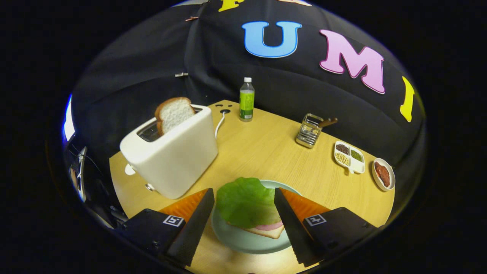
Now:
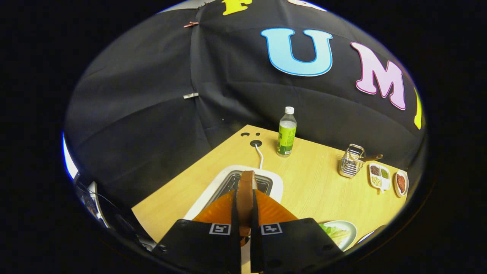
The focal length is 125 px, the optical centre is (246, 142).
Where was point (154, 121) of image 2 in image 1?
[148, 94]
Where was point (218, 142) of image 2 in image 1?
hidden
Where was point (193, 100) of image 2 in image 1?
[182, 78]
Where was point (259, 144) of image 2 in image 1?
[227, 111]
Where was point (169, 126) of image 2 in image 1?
[159, 99]
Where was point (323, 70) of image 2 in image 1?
[288, 52]
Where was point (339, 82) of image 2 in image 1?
[304, 62]
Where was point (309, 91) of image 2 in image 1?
[276, 70]
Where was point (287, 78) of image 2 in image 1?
[258, 60]
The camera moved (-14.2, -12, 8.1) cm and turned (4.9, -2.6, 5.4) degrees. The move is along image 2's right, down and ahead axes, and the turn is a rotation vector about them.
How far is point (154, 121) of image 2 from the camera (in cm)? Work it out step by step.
Same point in image 1: (148, 94)
Lens distortion: too large to triangulate
Depth ≈ 52.3 cm
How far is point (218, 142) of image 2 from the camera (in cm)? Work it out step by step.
Same point in image 1: hidden, so can't triangulate
Depth ≈ 88.1 cm
